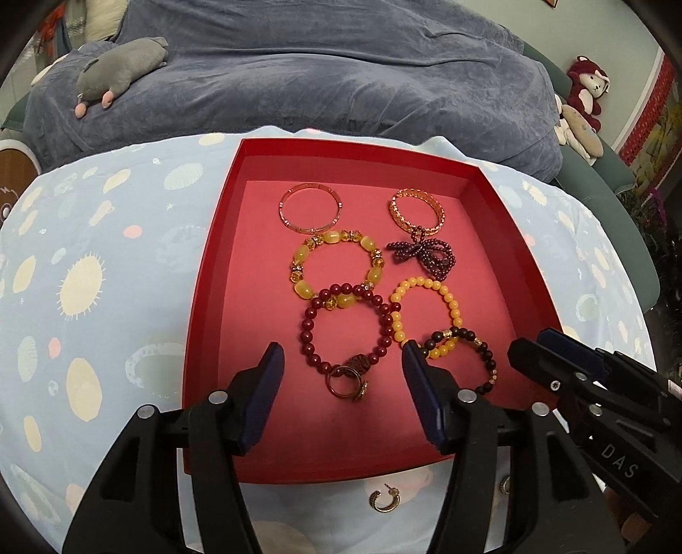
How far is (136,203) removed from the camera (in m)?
0.197

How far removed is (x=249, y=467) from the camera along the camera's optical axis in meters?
0.113

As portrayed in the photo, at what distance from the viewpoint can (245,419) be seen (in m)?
0.068

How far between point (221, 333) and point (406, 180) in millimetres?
220

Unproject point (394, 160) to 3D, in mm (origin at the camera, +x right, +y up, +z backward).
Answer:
(51, 111, -231)

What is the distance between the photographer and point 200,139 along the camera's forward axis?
0.268 m

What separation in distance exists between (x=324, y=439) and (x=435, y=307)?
0.125m

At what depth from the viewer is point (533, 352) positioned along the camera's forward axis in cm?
10.5

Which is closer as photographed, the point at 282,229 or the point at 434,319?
the point at 434,319

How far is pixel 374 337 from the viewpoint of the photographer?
172mm

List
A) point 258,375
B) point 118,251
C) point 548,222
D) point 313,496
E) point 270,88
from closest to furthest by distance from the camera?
point 258,375, point 313,496, point 118,251, point 548,222, point 270,88

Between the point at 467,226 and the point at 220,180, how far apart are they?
0.846ft

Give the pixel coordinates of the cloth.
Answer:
(85, 298)

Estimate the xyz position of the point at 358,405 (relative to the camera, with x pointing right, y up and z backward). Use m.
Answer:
(0.010, -0.078, -0.146)

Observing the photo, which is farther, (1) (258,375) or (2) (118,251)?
(2) (118,251)

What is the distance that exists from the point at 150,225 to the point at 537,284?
336mm

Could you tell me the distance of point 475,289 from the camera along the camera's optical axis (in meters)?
0.209

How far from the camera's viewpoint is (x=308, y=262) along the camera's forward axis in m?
0.195
